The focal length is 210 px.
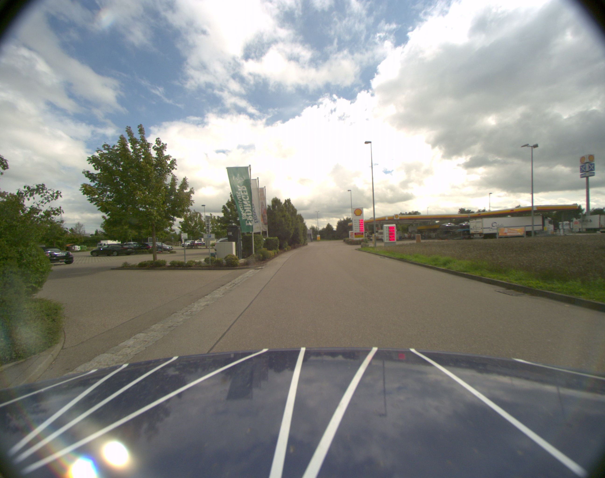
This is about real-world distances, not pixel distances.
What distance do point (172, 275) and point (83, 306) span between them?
4.89 metres

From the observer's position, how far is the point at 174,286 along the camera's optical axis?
7.82 m

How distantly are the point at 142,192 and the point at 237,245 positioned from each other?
5.96m

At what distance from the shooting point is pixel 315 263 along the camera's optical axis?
45.1 ft

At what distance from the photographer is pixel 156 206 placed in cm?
1075

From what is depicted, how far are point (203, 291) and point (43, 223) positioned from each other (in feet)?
13.9

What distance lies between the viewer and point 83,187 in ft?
36.4

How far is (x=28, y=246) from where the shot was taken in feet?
10.5

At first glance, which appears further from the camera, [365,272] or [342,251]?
[342,251]

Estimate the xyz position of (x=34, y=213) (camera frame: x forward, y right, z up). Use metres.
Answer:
(3.41, -4.32, 0.45)

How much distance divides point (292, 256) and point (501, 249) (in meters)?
14.1

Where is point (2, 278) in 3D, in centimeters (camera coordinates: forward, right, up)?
(249, -353, -43)

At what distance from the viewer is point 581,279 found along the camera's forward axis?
5.49 meters

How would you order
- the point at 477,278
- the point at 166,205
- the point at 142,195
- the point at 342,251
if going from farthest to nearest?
the point at 342,251 → the point at 166,205 → the point at 142,195 → the point at 477,278

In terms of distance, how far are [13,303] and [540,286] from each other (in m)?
10.3

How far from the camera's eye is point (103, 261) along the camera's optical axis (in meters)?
19.1

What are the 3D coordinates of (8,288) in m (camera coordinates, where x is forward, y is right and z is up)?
(2.55, -3.54, -0.56)

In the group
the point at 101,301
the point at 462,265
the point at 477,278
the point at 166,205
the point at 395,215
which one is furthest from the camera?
the point at 395,215

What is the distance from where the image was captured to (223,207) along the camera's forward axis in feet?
81.5

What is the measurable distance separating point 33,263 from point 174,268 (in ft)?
29.2

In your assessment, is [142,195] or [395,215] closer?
[142,195]

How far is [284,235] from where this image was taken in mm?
23427

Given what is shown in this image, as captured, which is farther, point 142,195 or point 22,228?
point 142,195
